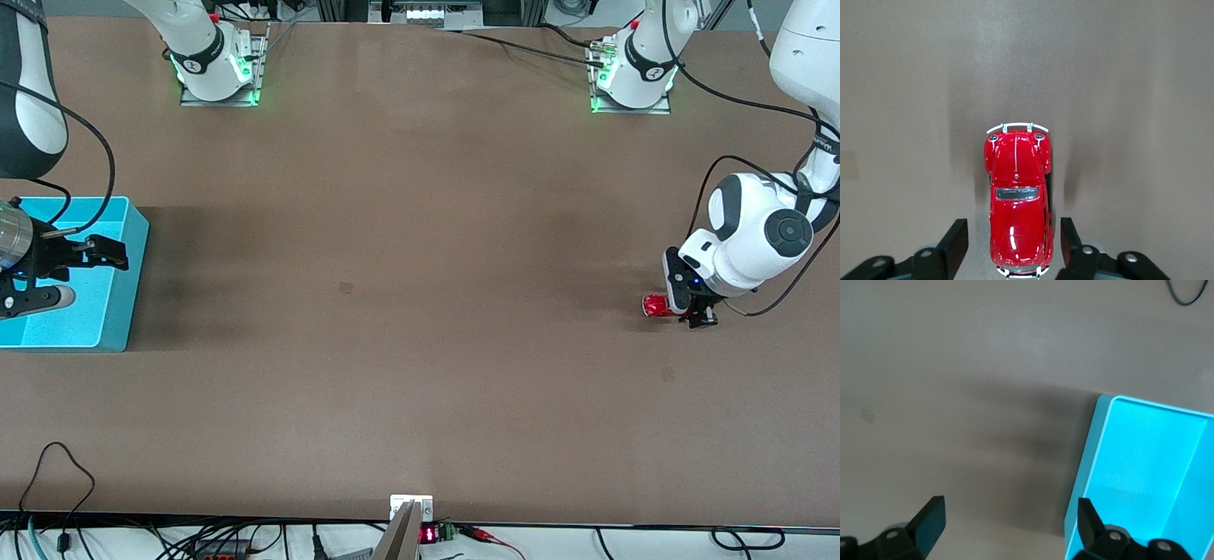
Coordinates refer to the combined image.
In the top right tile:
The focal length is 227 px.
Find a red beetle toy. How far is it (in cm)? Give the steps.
Position in the image: (1016, 204)
Edges: (990, 201), (1048, 199)
Apparent span = √((1048 - 990)² + (201 - 199)²) = 58 px
True span ≈ 3.7 cm
Distance = focal length × true span / apparent span = 227 × 3.7 / 58 = 14.5 cm
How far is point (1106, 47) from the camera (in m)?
0.16
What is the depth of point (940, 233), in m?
0.18
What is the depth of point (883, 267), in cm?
10.1
